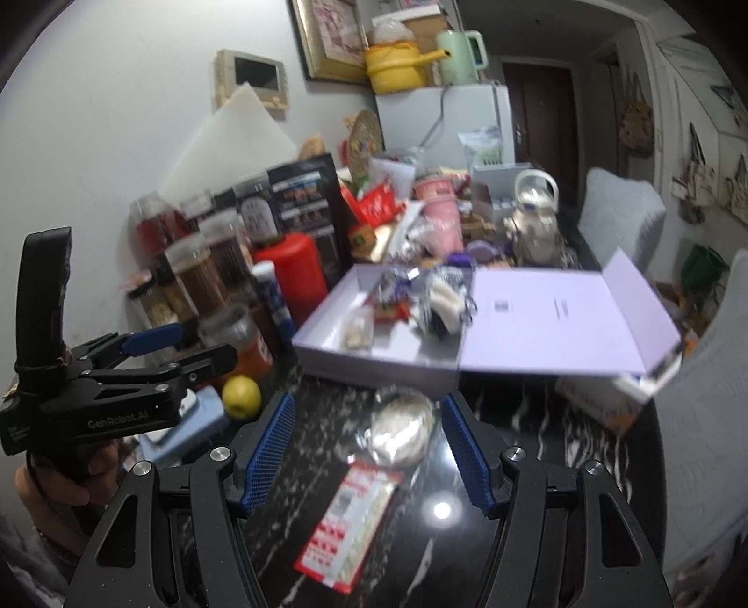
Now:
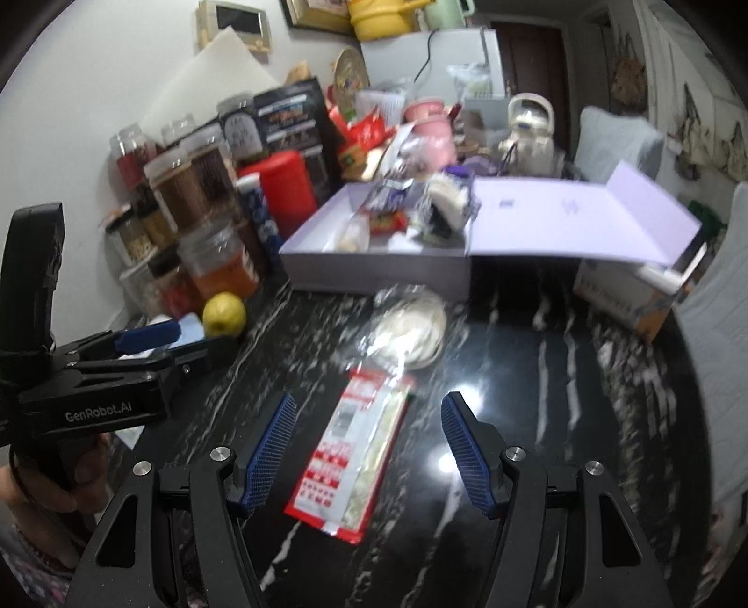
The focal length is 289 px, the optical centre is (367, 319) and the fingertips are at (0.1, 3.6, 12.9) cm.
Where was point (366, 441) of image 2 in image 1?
[359, 521]
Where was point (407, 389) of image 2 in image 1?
[395, 483]
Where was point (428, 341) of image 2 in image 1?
[416, 441]
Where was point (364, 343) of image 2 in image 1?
[363, 437]
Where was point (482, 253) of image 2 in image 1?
[471, 368]
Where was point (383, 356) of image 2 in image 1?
[378, 451]
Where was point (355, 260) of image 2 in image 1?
[359, 361]
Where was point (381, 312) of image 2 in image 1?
[379, 408]
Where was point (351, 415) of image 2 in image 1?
[349, 499]
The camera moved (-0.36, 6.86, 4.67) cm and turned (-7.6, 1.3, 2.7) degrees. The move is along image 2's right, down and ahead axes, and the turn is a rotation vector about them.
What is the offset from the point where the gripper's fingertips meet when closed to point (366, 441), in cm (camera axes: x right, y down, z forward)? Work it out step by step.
Match in image 1: (359, 521)
Lens distortion: too large to triangulate
Depth by eye ≈ 19.7 cm
Right of the camera ≈ -0.1 cm
Down from the camera ≈ 8.9 cm
From the fingertips = (right, down, depth) − fingertips = (-0.1, 8.9, 19.7) − (0.1, 3.6, 12.9) = (-0.2, 5.3, 6.8) cm
Would the fingertips close on that exact spot? no
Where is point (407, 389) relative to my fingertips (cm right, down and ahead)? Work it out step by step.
Match in image 1: (395, 483)
Lens distortion: too large to triangulate
Depth by eye ≈ 22.3 cm
Right of the camera ≈ 3.1 cm
Down from the camera ≈ 5.6 cm
From the fingertips = (right, down, depth) − fingertips = (3.1, 5.6, 22.3) − (0.1, 3.6, 12.9) = (3.0, 2.0, 9.4) cm
Would the fingertips close on that exact spot? no
